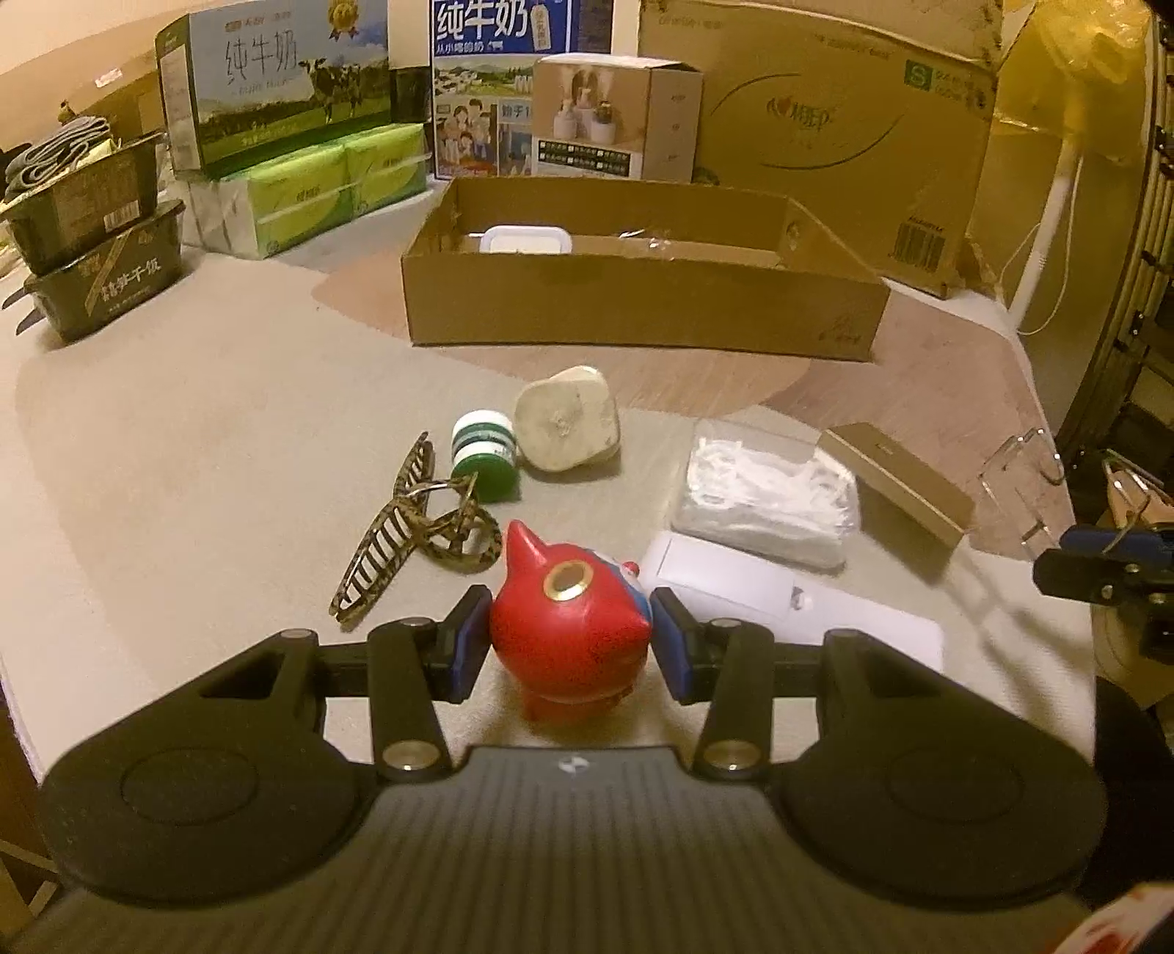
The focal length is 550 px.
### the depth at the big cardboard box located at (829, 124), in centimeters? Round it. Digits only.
44

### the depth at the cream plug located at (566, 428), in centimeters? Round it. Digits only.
26

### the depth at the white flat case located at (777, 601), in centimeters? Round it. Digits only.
20

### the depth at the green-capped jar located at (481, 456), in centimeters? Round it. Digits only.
24

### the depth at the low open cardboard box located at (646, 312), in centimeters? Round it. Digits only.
34

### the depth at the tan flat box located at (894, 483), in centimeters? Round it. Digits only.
22

